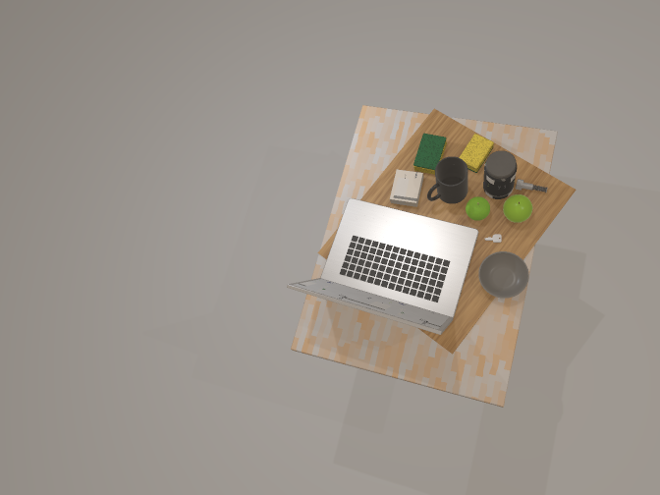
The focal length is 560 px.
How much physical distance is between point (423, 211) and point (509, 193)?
21.9cm

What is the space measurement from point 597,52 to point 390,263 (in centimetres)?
149.6

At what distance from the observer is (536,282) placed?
2051 mm

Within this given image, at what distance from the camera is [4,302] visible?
254.9 cm

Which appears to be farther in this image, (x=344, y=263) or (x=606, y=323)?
(x=606, y=323)

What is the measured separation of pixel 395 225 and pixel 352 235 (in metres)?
0.12

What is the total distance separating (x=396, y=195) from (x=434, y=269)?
0.726 ft

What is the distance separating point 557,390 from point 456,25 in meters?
1.57

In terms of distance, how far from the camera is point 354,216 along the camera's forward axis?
1511 millimetres

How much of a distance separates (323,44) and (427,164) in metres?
1.35

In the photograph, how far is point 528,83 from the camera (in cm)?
229.9

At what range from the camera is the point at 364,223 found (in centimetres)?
149.8

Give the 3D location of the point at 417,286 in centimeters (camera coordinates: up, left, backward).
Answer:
(-9.7, -22.1, -141.2)

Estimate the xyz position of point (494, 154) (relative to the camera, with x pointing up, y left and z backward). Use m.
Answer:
(0.221, -0.393, -1.342)

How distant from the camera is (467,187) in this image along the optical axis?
145.6 cm

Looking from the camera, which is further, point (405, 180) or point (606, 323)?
point (606, 323)

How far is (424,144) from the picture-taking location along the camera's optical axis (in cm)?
150.3

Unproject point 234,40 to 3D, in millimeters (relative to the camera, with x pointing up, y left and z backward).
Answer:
(992, 458, -2715)

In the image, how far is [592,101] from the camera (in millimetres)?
2214

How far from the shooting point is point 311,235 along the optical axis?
2.31m
